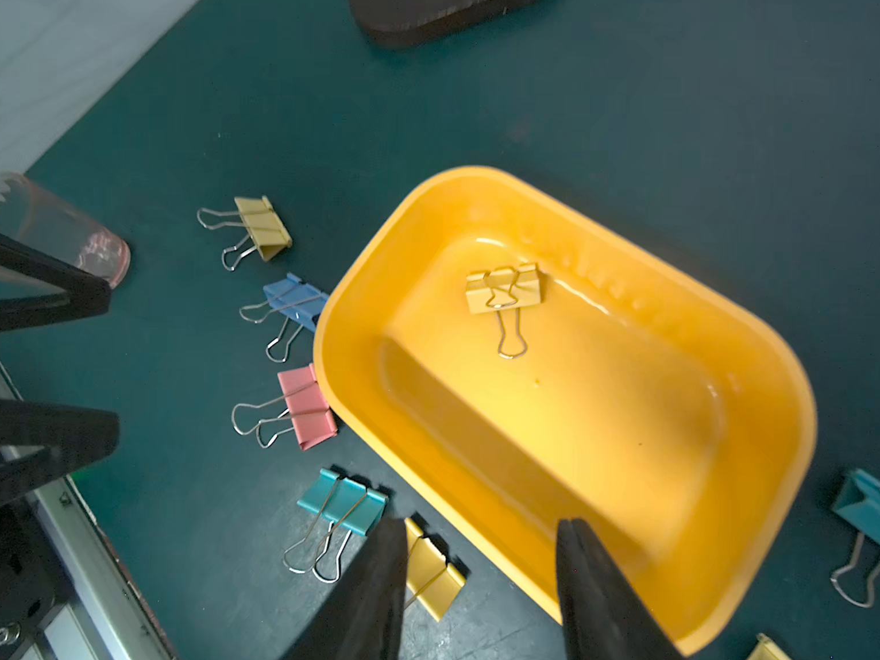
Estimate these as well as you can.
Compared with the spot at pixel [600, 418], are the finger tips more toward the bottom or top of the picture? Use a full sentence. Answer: The finger tips are nearer the bottom of the picture than the spot at pixel [600, 418].
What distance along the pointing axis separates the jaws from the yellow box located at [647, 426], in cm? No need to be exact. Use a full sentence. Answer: The along-axis distance from the fingertips to the yellow box located at [647, 426] works out to 13 cm.
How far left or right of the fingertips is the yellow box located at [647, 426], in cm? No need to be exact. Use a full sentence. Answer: The left-right offset of the yellow box located at [647, 426] with respect to the end effector is 11 cm to the right.
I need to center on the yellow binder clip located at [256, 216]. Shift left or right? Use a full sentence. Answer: To reach the yellow binder clip located at [256, 216], the hand has to go left.
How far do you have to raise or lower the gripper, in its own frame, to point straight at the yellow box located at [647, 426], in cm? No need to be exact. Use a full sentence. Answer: In the gripper's frame, the vertical correction needed to align with the yellow box located at [647, 426] is 8 cm down.
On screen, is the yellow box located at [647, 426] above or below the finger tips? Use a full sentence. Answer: In the picture, the yellow box located at [647, 426] is above the finger tips.
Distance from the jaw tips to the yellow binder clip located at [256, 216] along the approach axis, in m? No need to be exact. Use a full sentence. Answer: To be level with the yellow binder clip located at [256, 216], the gripper must still advance 0.27 m.
